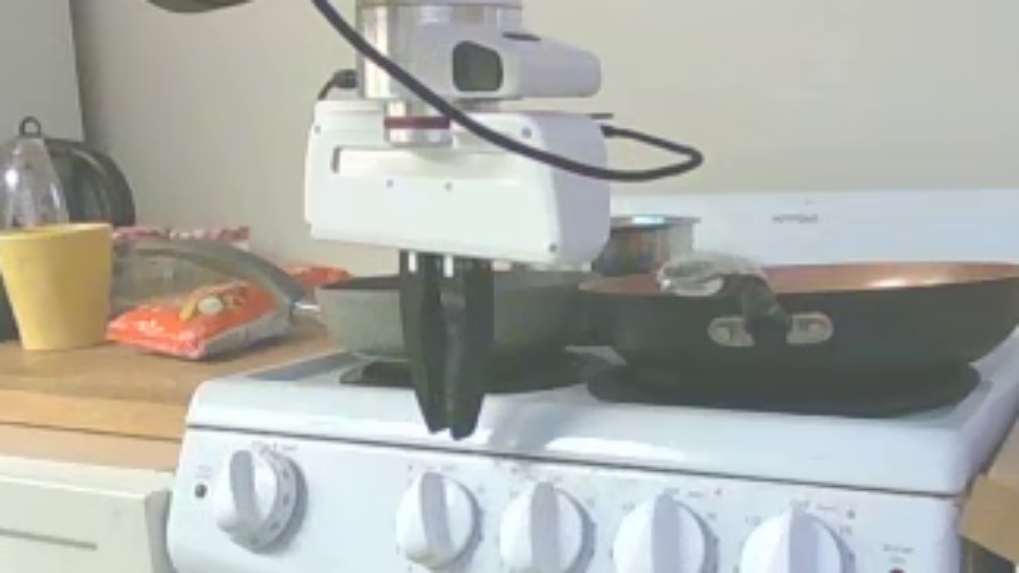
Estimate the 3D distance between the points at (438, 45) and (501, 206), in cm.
8.3
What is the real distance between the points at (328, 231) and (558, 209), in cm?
17.6
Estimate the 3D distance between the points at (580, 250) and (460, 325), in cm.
8.9
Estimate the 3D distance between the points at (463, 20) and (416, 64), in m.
0.032
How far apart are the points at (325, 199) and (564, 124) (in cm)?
17.6
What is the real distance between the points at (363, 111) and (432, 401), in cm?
16.0
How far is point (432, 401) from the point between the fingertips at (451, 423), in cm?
1.8
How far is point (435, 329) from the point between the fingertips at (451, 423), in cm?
5.4
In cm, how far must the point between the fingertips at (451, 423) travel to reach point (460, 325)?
6.1
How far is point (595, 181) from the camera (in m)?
0.599
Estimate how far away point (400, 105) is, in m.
0.632
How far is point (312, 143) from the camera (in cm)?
70.0
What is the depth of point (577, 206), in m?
0.589
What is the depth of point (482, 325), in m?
0.662
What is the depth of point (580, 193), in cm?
59.1
